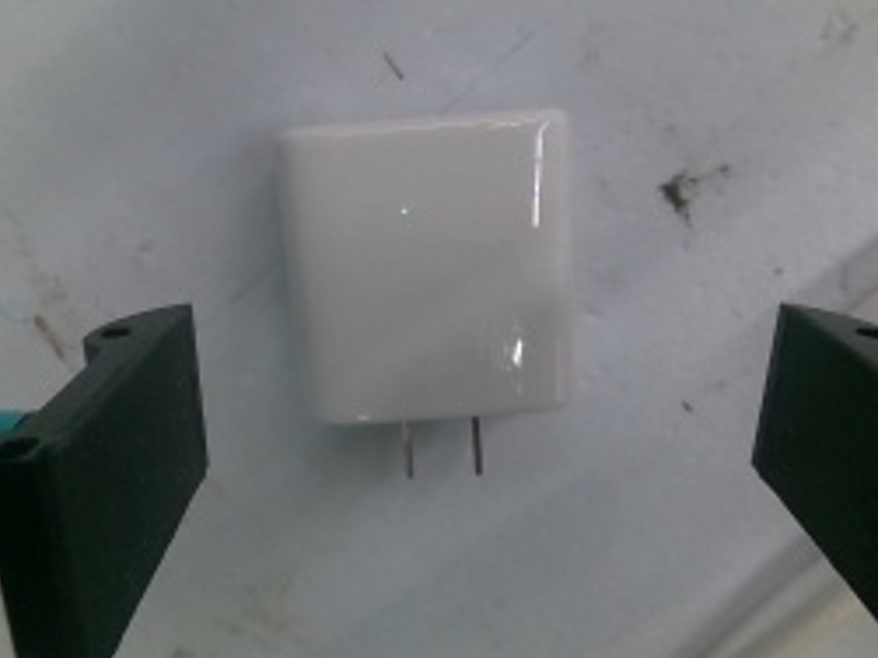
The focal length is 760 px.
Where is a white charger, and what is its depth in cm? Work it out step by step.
Pixel: (425, 197)
Endpoints: (422, 119), (437, 416)
Span in the image = √((437 - 422)² + (416 - 119)²) = 297 px
Real span ≈ 4.5 cm
Depth = focal length · real span / span in the image = 760 · 4.5 / 297 = 11.5 cm
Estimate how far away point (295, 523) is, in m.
0.158
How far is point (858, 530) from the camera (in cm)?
8.8
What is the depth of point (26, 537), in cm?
7.0
